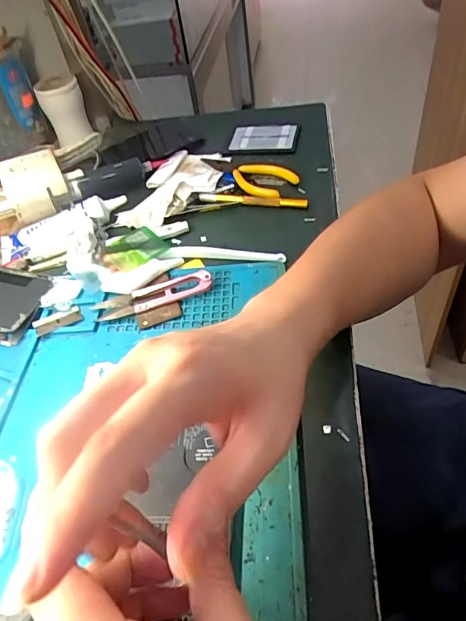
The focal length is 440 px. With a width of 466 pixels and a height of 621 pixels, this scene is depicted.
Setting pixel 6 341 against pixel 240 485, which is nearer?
pixel 240 485

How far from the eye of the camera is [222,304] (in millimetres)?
370

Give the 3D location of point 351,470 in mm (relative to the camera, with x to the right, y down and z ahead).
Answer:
(71, 97, 266)

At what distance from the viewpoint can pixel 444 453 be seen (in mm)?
485

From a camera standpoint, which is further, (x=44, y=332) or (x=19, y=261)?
(x=19, y=261)

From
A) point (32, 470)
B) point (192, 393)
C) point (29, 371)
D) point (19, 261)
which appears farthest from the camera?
point (19, 261)

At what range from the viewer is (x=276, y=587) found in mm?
229

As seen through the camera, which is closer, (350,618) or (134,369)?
(134,369)

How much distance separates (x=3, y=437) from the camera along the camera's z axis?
30.8 centimetres

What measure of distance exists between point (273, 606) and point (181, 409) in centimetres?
13.8

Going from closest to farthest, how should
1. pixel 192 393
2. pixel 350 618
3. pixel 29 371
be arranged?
pixel 192 393 < pixel 350 618 < pixel 29 371

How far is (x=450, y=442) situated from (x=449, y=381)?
740 millimetres

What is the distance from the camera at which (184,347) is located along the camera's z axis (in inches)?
6.99

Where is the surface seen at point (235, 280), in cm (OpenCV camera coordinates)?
(0.2, -2.6, 38.5)

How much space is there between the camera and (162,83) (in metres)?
1.287

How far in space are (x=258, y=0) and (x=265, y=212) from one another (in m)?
2.103

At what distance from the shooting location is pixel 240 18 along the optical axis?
60.95 inches

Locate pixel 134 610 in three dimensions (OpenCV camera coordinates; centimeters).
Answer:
(-4.2, 12.8, 18.9)

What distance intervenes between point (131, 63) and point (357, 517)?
1117mm

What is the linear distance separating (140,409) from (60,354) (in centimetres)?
23.4

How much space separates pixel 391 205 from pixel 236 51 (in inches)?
57.66

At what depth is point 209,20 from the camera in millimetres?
1158

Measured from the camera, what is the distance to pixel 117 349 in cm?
35.6
